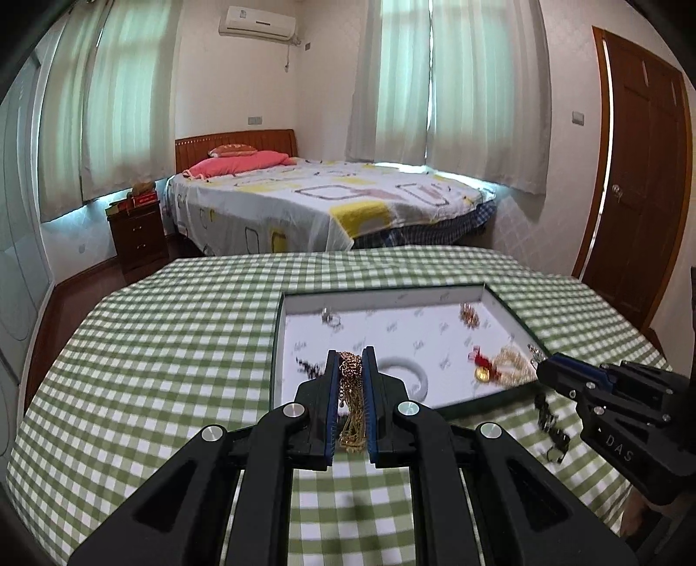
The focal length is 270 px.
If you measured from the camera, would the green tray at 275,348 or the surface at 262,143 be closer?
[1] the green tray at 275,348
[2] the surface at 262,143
1
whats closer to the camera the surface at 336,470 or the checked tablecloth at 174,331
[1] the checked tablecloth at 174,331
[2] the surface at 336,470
2
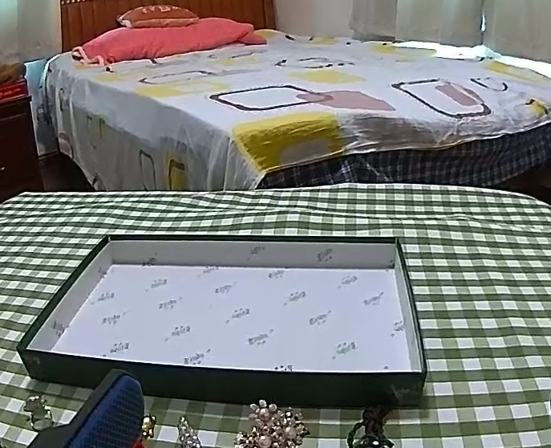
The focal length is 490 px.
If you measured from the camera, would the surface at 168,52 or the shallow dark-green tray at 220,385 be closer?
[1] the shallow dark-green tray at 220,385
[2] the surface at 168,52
1
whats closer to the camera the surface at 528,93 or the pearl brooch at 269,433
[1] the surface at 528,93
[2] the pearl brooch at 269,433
2
